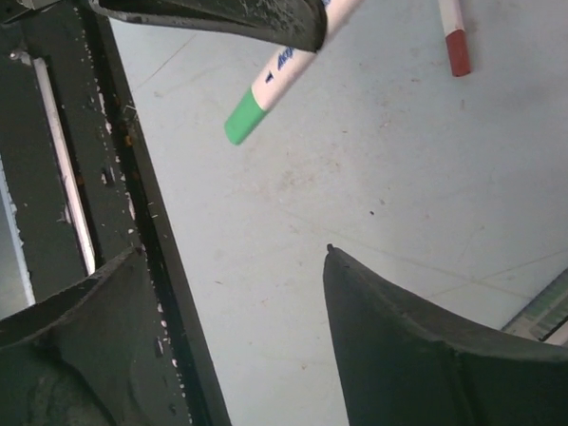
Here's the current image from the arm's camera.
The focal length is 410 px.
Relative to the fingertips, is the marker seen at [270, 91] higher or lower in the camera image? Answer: higher
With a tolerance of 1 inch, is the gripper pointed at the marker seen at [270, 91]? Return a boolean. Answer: false
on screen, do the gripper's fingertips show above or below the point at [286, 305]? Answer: above
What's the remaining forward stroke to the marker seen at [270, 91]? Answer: approximately 4.6 centimeters
